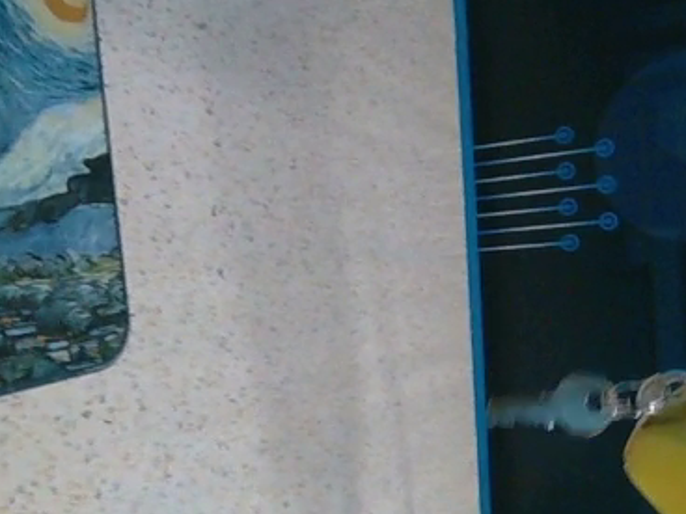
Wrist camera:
Question: Is pixel (539, 23) more remote from the camera than pixel (213, 274)? Reply YES or NO.
Answer: YES

Question: Camera-to-pixel (178, 507) range?
Answer: ~340 millimetres

Question: Quick one: depth of pixel (452, 94)?
Answer: ~719 millimetres

